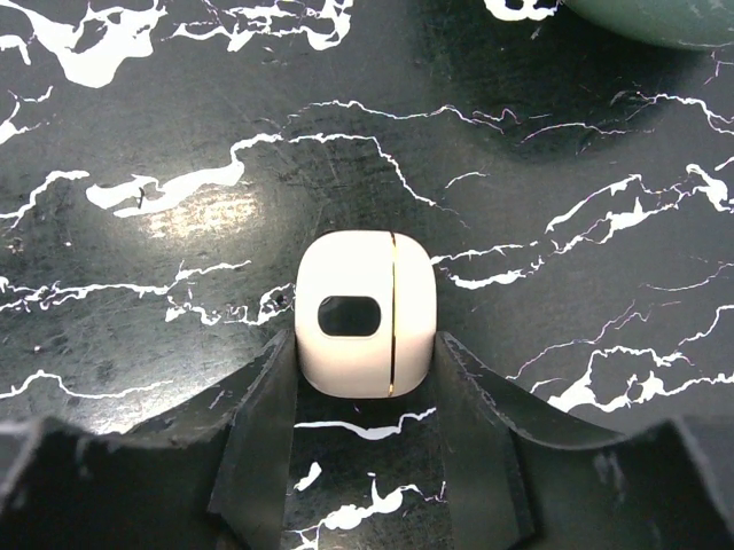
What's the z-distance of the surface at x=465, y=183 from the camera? 16.4 cm
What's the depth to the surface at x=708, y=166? 17.5 cm
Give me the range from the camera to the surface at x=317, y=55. 15.9 cm
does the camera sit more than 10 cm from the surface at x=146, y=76 Yes
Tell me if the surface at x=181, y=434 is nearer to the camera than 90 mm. Yes
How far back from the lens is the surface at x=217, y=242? 15.4 cm
